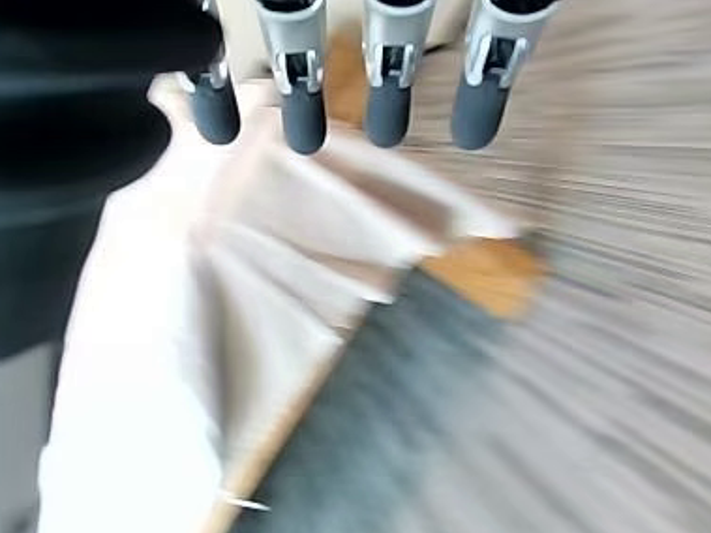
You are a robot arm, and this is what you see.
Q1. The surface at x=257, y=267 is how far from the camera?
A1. About 892 millimeters.

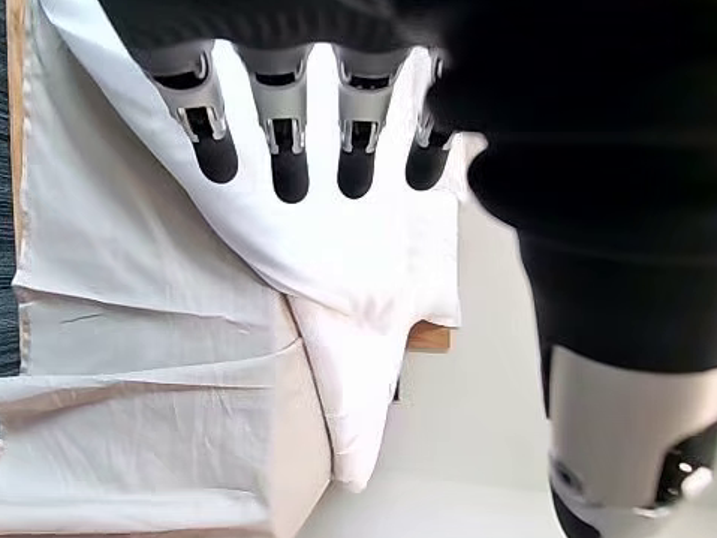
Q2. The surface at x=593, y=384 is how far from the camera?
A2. About 91 millimeters.

